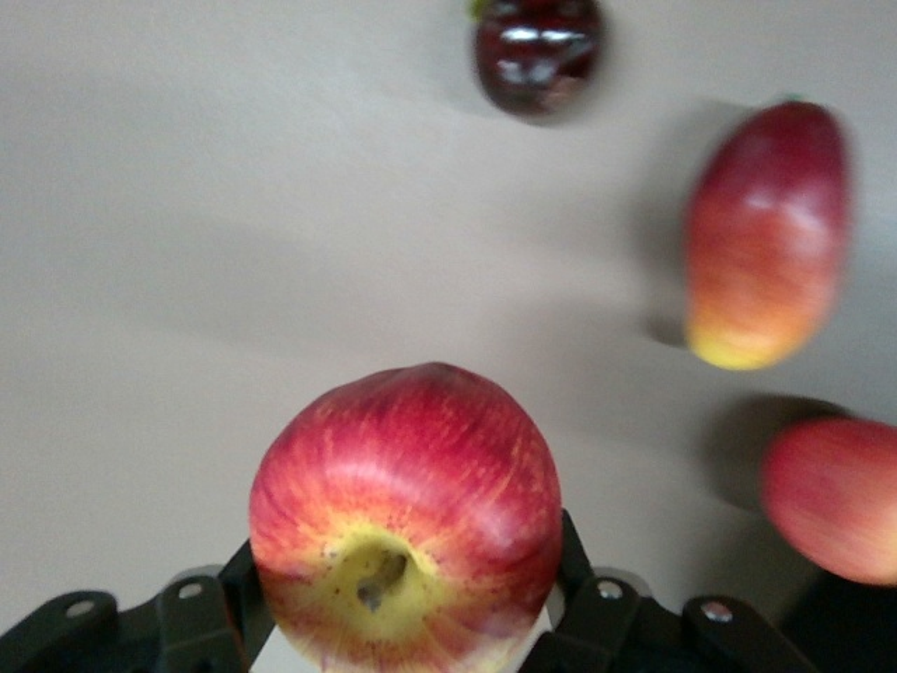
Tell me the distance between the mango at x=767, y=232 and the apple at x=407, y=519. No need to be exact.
0.20 metres
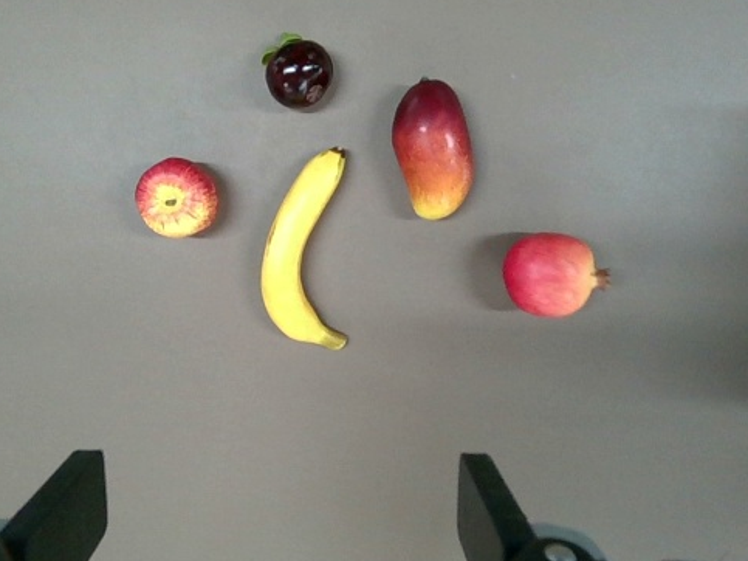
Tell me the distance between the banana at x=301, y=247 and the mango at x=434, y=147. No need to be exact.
0.15 metres
